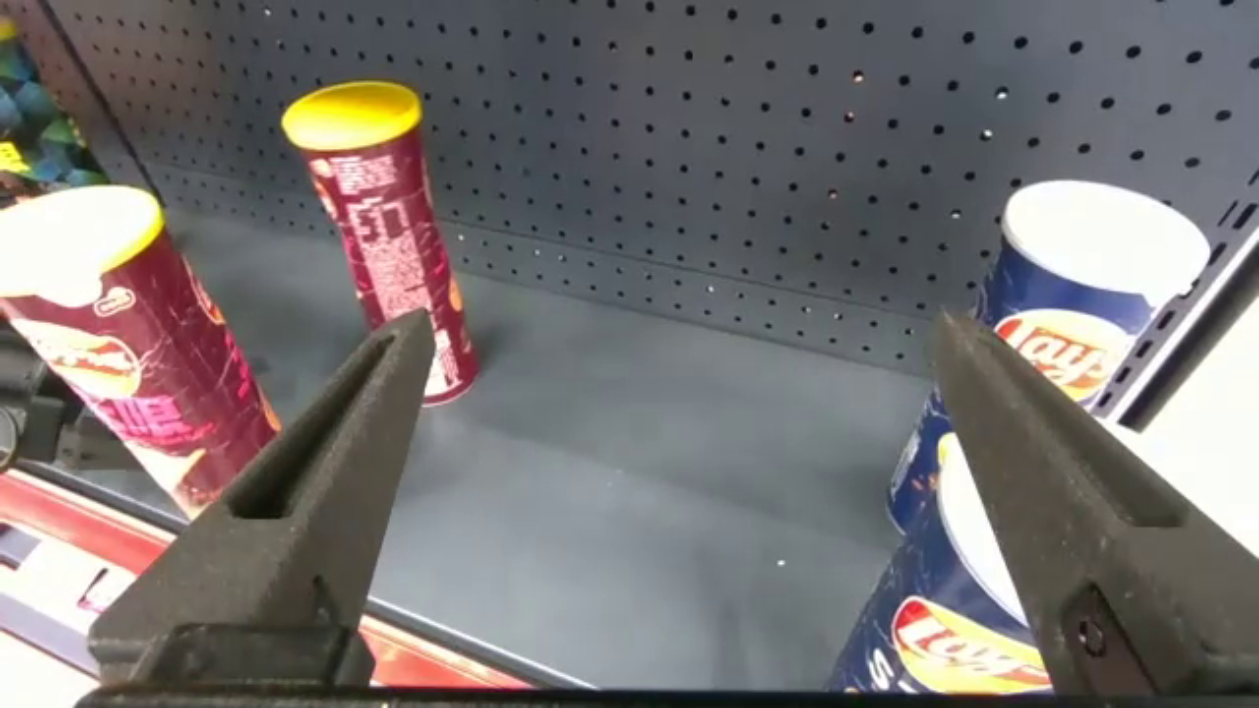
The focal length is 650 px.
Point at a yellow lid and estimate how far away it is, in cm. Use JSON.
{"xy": [347, 117], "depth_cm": 32.7}
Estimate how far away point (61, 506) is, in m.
0.408
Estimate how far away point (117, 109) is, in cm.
62.2
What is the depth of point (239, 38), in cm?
50.9
